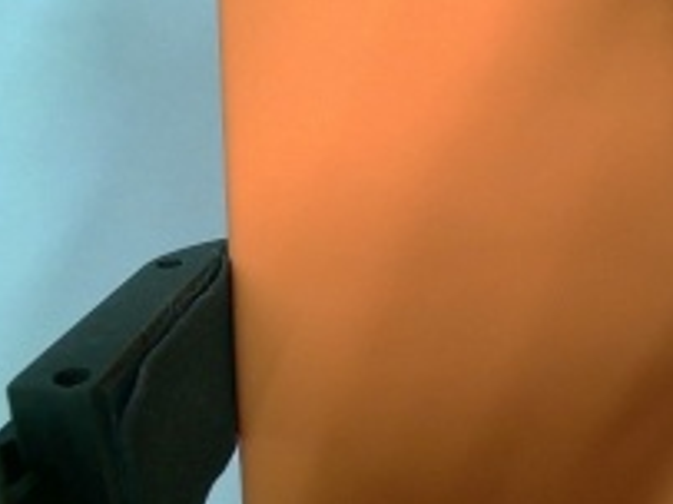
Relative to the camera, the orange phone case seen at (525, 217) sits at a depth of 0.077 metres.
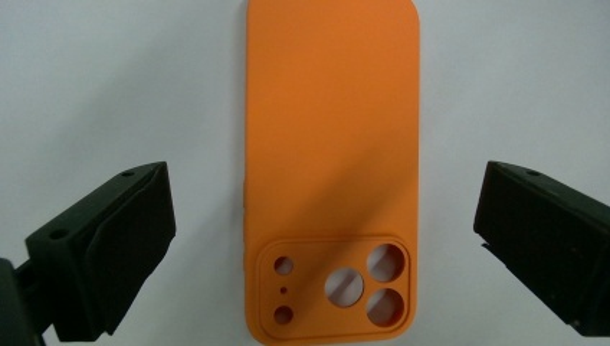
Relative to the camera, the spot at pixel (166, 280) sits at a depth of 0.133 metres.
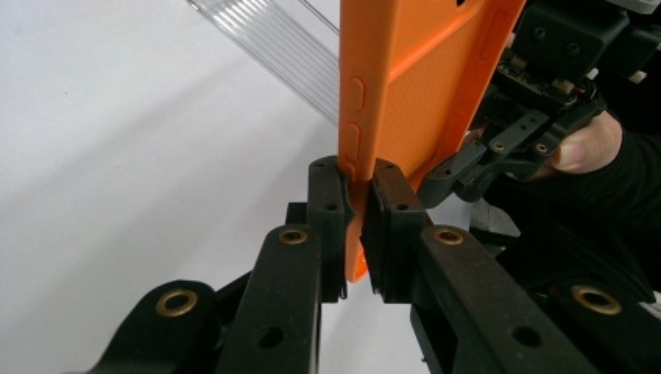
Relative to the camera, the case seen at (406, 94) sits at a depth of 0.109 metres.
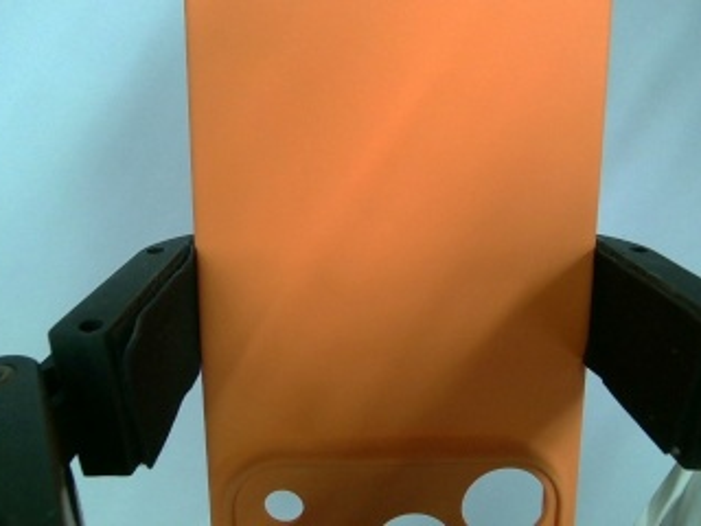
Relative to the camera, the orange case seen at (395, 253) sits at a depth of 0.080 metres.
